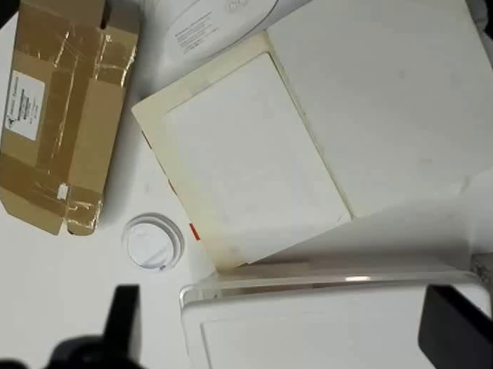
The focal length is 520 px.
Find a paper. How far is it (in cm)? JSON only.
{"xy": [256, 147], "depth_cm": 60.8}
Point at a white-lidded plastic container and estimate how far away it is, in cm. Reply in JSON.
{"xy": [327, 350], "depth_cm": 59.0}
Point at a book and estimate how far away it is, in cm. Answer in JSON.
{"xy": [391, 94], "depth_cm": 55.3}
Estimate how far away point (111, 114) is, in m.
0.619
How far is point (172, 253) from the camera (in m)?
0.713
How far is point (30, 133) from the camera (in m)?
0.660
